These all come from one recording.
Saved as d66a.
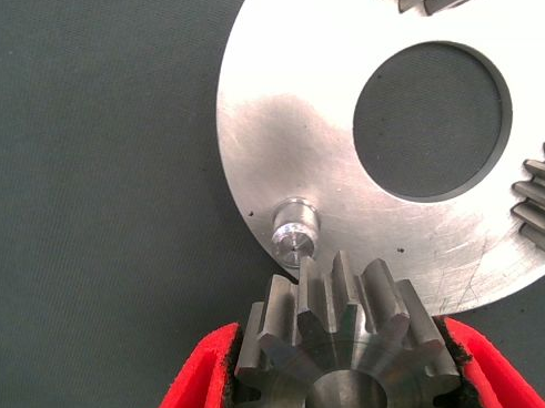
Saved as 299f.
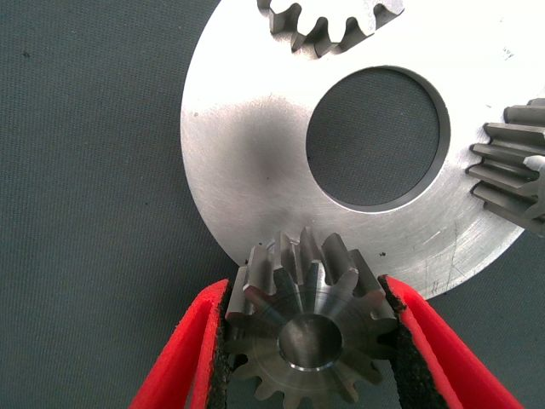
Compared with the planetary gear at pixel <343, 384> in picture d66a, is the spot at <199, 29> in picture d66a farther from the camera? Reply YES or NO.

YES

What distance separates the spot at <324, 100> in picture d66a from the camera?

128 millimeters

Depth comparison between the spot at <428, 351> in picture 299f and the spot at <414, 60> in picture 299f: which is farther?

the spot at <414, 60> in picture 299f

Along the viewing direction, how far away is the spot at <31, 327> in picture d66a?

159 millimeters

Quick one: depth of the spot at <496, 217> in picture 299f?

117 millimeters

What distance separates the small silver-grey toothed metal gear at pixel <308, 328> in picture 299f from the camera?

80 millimeters

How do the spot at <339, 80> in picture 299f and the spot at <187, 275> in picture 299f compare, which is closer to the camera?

the spot at <339, 80> in picture 299f

